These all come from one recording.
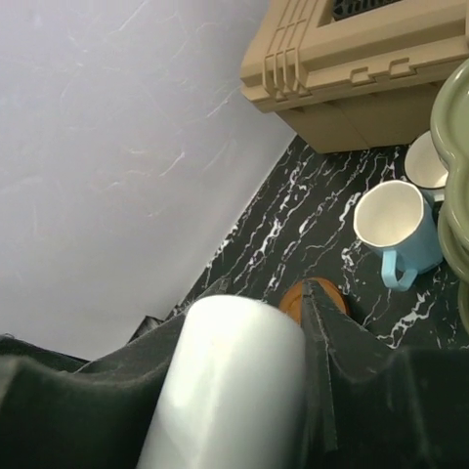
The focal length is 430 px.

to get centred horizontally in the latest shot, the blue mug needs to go left.
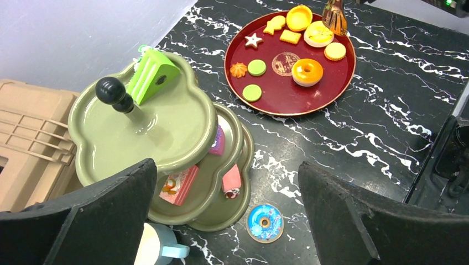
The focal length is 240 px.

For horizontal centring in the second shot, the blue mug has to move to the right.
